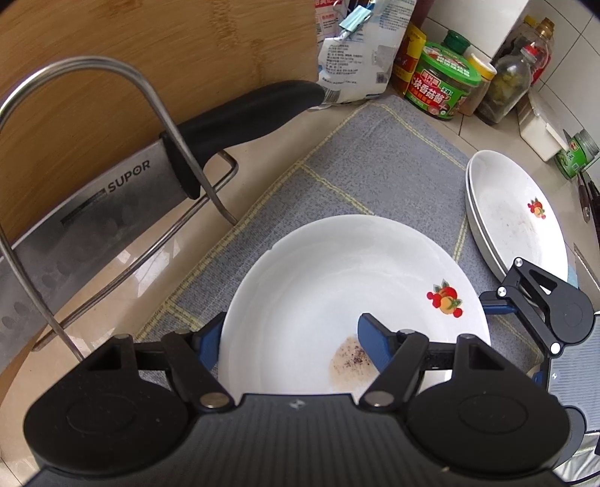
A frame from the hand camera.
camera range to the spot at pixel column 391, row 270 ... 7 in
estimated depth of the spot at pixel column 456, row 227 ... 9 in
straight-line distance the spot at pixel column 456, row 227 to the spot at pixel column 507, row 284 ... 3 in
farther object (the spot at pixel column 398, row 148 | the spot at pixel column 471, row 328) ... The spot at pixel column 398, row 148
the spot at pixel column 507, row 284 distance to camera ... 7 in
